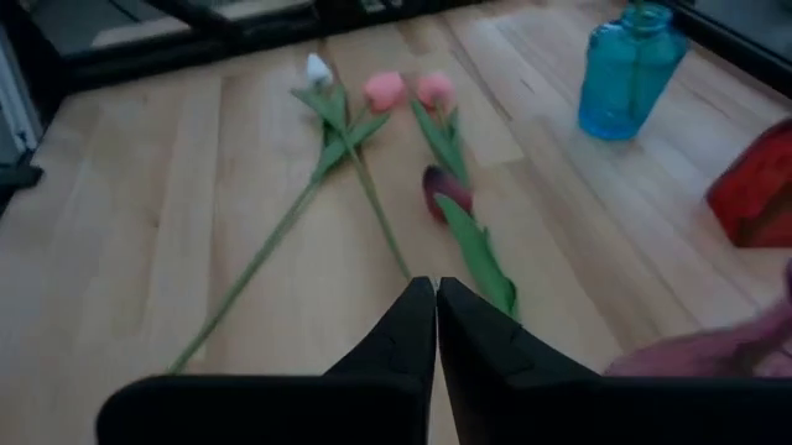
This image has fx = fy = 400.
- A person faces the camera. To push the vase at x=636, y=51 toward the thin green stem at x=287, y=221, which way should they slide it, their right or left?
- Right.
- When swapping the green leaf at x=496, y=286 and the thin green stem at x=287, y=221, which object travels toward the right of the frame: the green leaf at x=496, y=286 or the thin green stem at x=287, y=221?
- The thin green stem.
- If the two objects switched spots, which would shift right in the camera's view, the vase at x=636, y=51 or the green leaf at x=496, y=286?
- The green leaf.
